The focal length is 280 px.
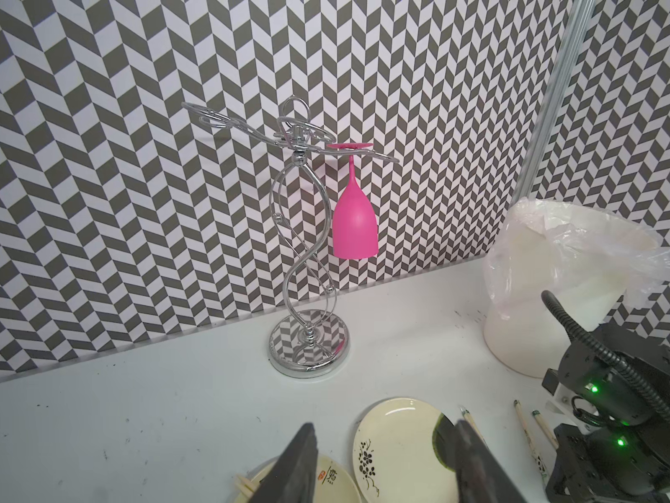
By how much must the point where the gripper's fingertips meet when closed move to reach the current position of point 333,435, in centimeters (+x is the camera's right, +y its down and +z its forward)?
(-1.3, 18.9, 29.7)

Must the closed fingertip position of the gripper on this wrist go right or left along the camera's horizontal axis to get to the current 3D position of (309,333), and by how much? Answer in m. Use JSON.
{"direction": "left", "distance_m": 0.055}

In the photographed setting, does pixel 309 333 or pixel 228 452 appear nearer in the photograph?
pixel 228 452

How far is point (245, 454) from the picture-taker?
1.235 feet

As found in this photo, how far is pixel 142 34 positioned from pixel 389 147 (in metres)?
0.381

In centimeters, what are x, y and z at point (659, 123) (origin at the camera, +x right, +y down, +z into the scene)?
(61.8, -23.3, 47.3)

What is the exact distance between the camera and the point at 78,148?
0.420 metres

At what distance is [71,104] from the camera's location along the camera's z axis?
0.401m

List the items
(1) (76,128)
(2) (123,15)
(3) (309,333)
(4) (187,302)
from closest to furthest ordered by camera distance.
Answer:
(2) (123,15), (1) (76,128), (3) (309,333), (4) (187,302)

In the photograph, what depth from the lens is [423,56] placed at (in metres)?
0.501

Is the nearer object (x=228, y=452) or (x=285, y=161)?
(x=228, y=452)

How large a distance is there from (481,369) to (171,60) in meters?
0.635

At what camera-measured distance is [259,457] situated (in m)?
0.372

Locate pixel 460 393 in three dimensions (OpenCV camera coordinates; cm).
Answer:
(20.7, 22.0, 42.9)

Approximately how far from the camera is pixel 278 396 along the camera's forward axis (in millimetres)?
446

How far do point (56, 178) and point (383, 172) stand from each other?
0.490 metres

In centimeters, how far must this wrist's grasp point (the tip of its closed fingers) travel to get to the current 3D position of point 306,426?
2.2

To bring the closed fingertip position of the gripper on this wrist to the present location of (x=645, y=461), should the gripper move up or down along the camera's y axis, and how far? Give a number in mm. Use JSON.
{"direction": "down", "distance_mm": 112}

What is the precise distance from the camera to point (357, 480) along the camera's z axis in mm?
331

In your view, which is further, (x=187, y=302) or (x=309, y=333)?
(x=187, y=302)

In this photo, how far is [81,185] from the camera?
438 millimetres

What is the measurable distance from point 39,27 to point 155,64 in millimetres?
99

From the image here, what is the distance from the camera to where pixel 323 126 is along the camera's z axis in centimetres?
50.2

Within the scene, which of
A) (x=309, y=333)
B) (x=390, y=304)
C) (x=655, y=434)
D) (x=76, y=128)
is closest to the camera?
(x=655, y=434)

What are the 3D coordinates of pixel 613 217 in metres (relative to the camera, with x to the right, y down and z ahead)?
(0.454, -0.054, 0.407)

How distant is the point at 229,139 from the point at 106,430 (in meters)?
0.423

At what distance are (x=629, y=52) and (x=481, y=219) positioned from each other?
0.407 meters
